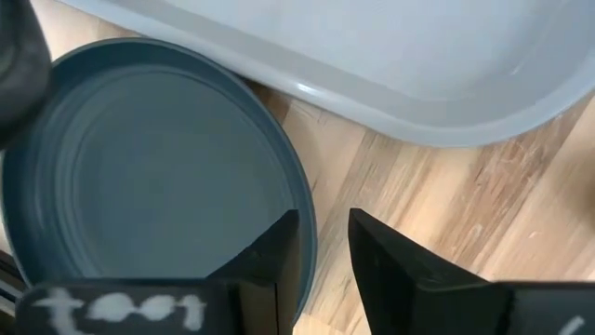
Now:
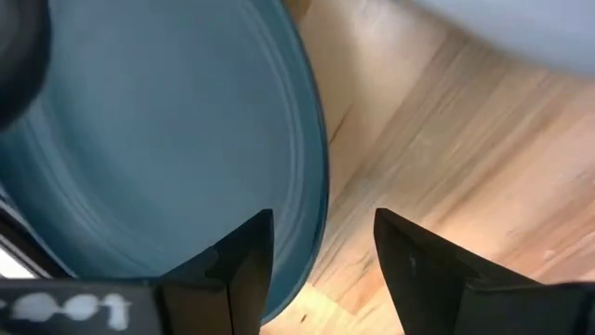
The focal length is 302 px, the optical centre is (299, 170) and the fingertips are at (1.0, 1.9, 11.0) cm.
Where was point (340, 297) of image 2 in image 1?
[331, 319]
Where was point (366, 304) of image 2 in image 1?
[352, 320]
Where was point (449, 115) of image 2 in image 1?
[377, 174]
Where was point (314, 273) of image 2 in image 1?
[307, 305]
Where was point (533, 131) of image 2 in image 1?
[421, 179]
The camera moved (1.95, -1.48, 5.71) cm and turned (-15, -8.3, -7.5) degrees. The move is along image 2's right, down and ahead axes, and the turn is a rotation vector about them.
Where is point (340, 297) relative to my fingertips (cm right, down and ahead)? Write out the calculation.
In image 1: (331, 319)
Lens distortion: small
Corrected for the turn = (331, 319) rotated by (15, 8.3, 7.5) degrees = (358, 238)
Disparity in y = 238 - 297 = -59 px
Pixels from centre = 238 - 170 = 68 px
Depth = (focal length * move down - pixels from centre * move ahead) / disparity = (302 * (-1.48) - 68 * 5.71) / (-59) = (-446.96 - 388.28) / (-59) = -835.24 / (-59) = 14.2 cm
Right of the camera = (x - centre x) * depth / focal length = (340 - 299) * 14.2 / 302 = 1.9 cm
Down from the camera = (y - centre y) * depth / focal length = (297 - 170) * 14.2 / 302 = 6.0 cm
From the fingertips = (right, down, depth) - fingertips = (1.9, 6.0, 14.2) - (1.0, 1.9, 11.0) = (0.9, 4.1, 3.2) cm
Between the fingers? no
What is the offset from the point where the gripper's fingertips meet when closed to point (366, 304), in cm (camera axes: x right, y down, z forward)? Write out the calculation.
In image 1: (352, 320)
Lens distortion: small
Corrected for the turn = (352, 320) rotated by (15, 8.3, 7.5) degrees = (377, 242)
Disparity in y = 242 - 304 = -62 px
Pixels from centre = 242 - 170 = 72 px
Depth = (focal length * move down - pixels from centre * move ahead) / disparity = (302 * (-1.48) - 72 * 5.71) / (-62) = (-446.96 - 411.12) / (-62) = -858.08 / (-62) = 13.8 cm
Right of the camera = (x - centre x) * depth / focal length = (366 - 299) * 13.8 / 302 = 3.1 cm
Down from the camera = (y - centre y) * depth / focal length = (304 - 170) * 13.8 / 302 = 6.1 cm
From the fingertips = (right, down, depth) - fingertips = (3.1, 6.1, 13.8) - (1.0, 1.9, 11.0) = (2.1, 4.2, 2.8) cm
Between the fingers? no
